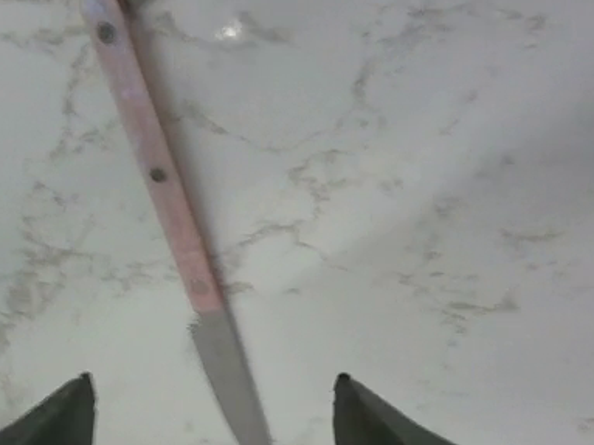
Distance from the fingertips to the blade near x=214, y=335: 0.10 meters.
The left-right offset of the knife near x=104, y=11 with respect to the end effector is 0.03 meters to the left.
